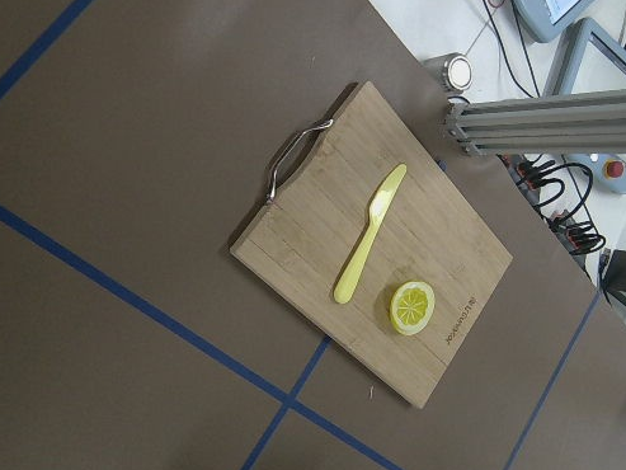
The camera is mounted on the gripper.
Relative to the camera, the point at (108, 6) sits at a depth of 51.2 cm.
The estimated depth of the point at (182, 208) from the camera is 56.5 cm.
Looking through the camera, the point at (64, 259) is about 51.8 cm away.
Relative to the camera, the point at (62, 348) sits at a depth of 52.6 cm.
The distance from the camera to the point at (32, 47) is 48.7 cm.
Of the point at (73, 344) and the point at (514, 348), the camera is closer to the point at (73, 344).
As the crow flies, the point at (73, 344) to the point at (64, 259) is 7.6 cm.
